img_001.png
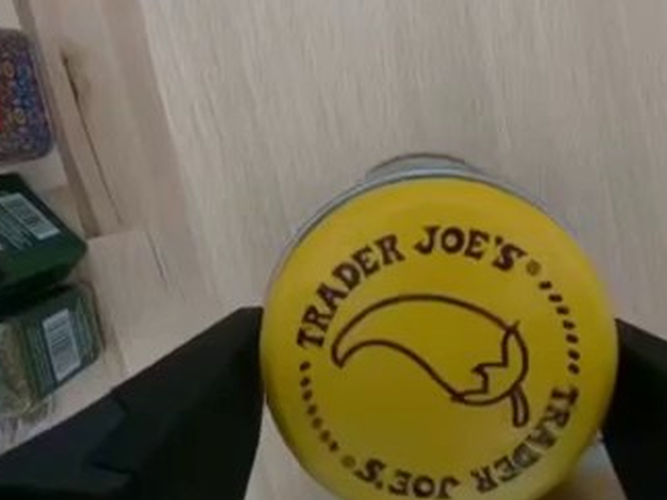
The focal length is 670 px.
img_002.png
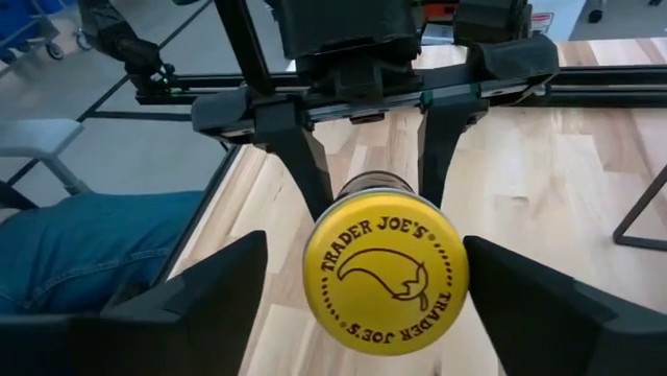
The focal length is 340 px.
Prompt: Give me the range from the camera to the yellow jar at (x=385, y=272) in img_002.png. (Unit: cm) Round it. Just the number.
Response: 9

